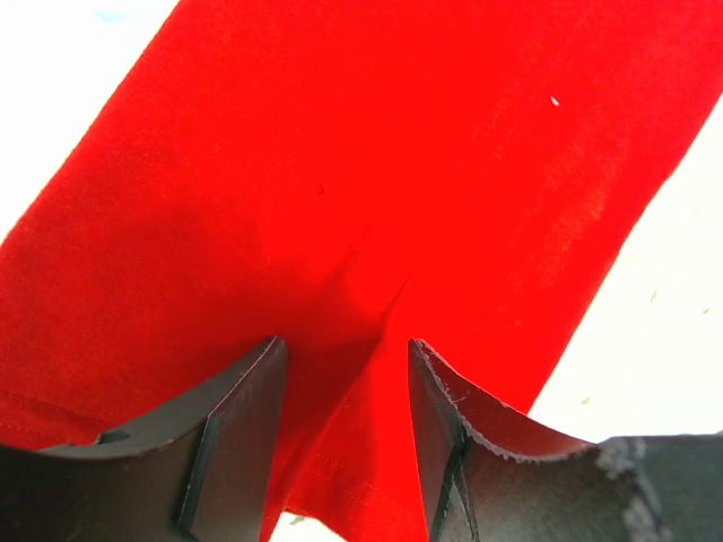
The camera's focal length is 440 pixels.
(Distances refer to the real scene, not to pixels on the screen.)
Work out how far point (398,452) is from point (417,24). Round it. 6 inches
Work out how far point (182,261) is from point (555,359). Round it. 7 inches
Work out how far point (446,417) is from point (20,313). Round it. 4 inches
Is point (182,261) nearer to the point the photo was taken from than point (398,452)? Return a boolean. true
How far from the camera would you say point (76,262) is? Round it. 4 inches
